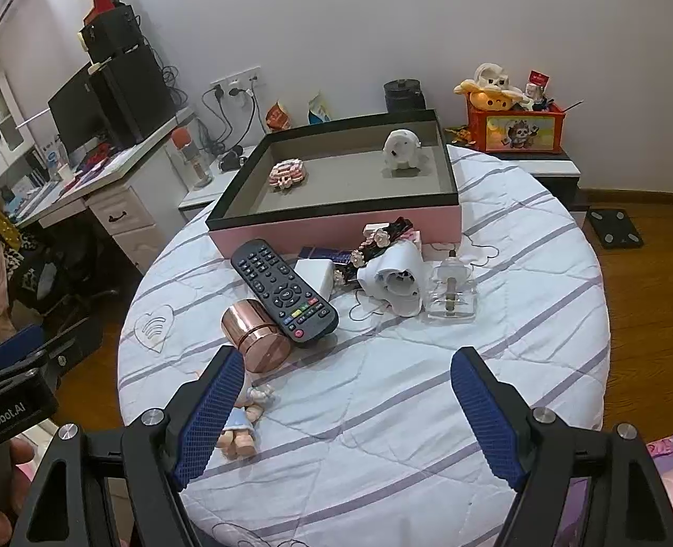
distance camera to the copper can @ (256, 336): 25.3 centimetres.
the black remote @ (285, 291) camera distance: 28.7 centimetres.
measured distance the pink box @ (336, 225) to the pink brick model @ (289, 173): 17.0 centimetres.
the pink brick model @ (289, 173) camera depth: 44.7 centimetres.
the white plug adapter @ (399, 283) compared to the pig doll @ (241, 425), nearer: The pig doll.
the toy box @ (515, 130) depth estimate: 87.1 centimetres.
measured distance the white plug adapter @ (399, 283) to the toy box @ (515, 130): 93.5 centimetres.
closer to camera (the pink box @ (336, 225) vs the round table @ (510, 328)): The round table.
